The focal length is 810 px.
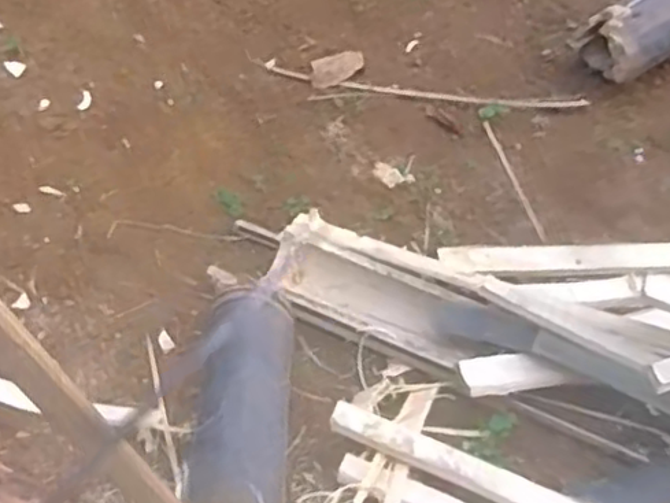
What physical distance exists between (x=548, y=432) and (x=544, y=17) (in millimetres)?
713

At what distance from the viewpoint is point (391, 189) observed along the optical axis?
1040 mm

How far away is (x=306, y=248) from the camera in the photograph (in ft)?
3.012

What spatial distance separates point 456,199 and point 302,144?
0.214 meters

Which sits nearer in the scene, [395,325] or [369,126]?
[395,325]

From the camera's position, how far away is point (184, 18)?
120.0 cm

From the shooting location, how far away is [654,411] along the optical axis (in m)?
0.811

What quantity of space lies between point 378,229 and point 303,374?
0.231 metres

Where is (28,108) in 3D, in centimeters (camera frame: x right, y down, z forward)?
(-40.7, -18.9, 104.5)

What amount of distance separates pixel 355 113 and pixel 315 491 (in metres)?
0.542

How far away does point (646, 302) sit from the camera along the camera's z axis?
93.3cm

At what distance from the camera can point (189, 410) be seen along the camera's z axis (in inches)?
32.00

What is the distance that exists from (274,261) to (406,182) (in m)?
0.226

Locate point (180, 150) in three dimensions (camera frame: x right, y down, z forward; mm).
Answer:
(-201, -131, 1036)

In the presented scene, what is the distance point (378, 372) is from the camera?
0.868 m

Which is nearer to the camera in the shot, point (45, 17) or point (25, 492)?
point (25, 492)

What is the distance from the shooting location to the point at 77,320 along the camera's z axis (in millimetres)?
851

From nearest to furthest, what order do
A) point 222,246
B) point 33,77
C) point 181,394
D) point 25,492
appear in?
1. point 25,492
2. point 181,394
3. point 222,246
4. point 33,77

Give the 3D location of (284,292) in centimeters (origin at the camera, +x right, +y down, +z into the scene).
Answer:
(-5.6, 4.5, 88.1)

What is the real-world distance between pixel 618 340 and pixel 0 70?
0.852m

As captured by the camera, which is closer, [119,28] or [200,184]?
[200,184]

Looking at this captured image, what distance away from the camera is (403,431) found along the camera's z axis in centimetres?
78.0

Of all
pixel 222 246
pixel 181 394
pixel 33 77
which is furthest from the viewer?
pixel 33 77
